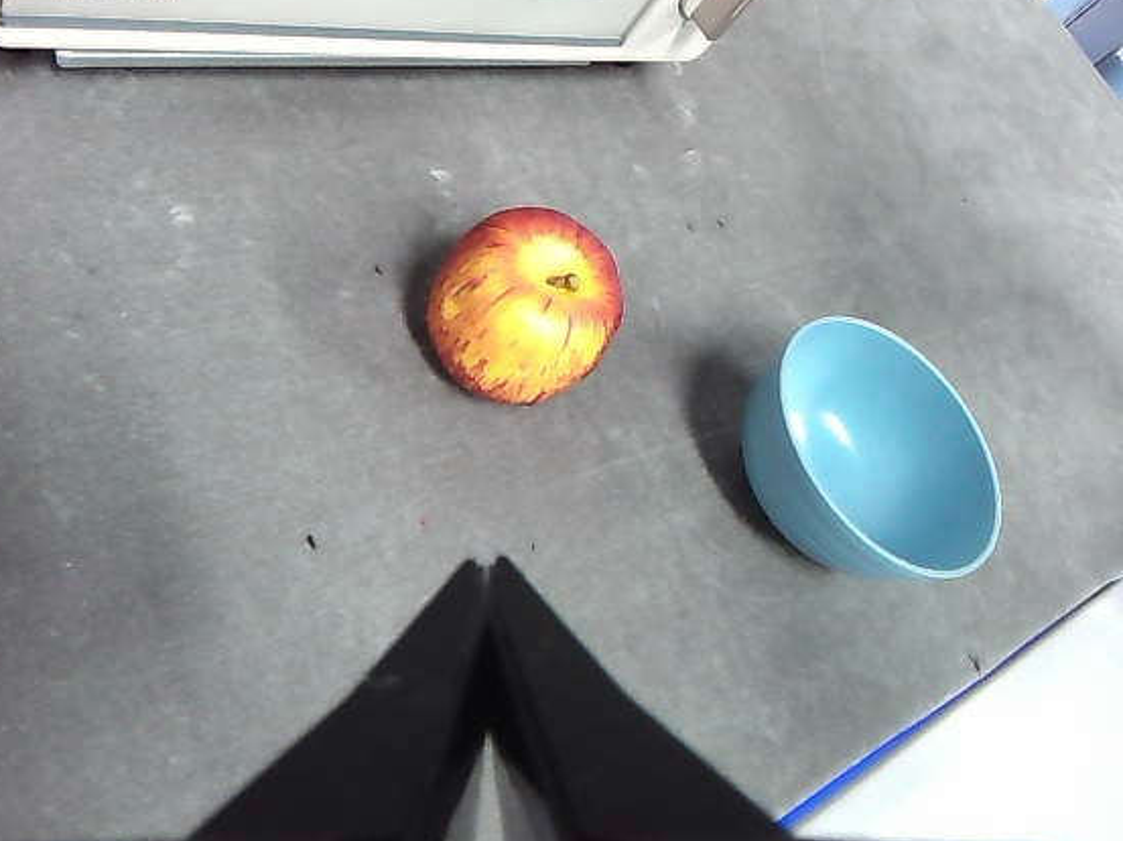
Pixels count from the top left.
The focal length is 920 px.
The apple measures 0.069 m across.
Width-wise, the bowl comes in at 0.115 m.
